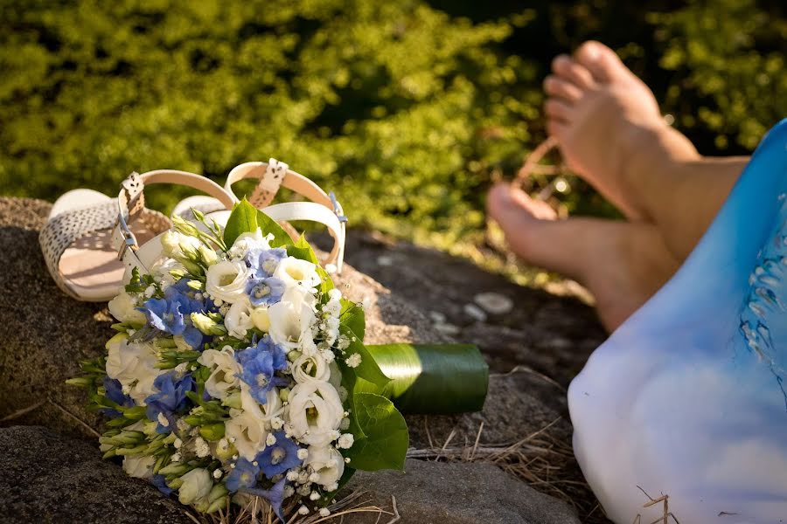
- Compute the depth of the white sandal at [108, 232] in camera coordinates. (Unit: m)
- 0.959 m
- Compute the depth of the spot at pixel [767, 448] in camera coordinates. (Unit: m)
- 0.808 m
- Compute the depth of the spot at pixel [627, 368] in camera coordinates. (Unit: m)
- 0.879 m
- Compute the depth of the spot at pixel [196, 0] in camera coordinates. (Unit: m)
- 1.373 m
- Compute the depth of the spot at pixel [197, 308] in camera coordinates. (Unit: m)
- 0.736 m
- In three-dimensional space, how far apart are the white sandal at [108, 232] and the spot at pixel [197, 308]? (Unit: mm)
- 257 mm
